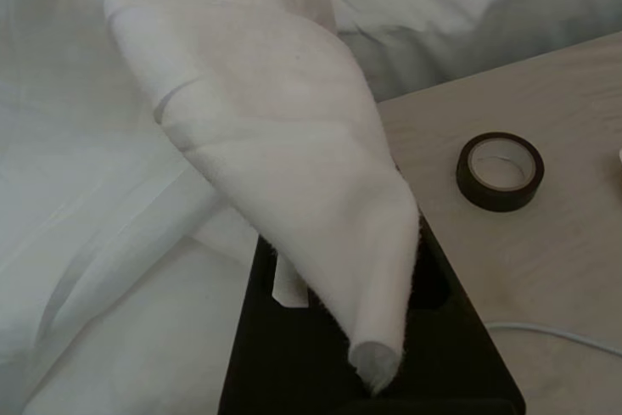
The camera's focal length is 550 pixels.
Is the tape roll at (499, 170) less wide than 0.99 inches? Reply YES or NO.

NO

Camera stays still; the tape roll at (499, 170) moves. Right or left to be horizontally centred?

left

